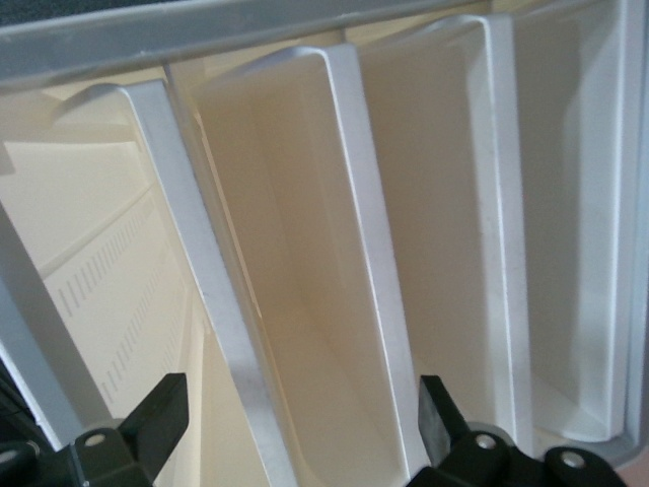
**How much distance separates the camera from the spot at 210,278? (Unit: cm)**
13.9 cm

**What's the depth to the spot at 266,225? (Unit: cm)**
48.7 cm

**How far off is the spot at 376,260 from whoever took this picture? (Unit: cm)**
16.1 cm

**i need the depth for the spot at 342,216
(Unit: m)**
0.180 m

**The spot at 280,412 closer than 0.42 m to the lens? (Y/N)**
Y

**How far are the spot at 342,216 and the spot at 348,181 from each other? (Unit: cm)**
3.0 cm

